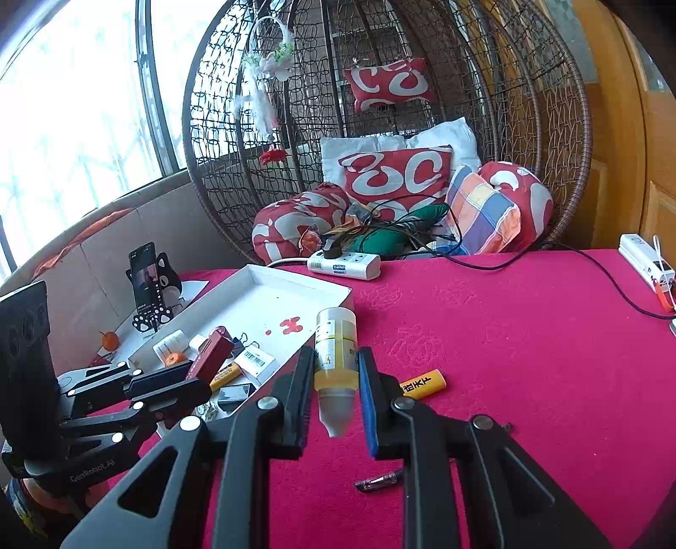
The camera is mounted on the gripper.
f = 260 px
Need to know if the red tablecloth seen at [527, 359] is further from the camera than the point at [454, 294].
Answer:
no
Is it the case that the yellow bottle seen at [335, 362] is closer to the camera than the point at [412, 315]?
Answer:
yes
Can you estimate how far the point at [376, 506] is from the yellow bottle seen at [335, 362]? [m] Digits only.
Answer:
0.156
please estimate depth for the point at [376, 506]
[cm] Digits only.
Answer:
15.3
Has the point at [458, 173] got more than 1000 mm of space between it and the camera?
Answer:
no
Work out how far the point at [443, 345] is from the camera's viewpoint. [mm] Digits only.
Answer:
281
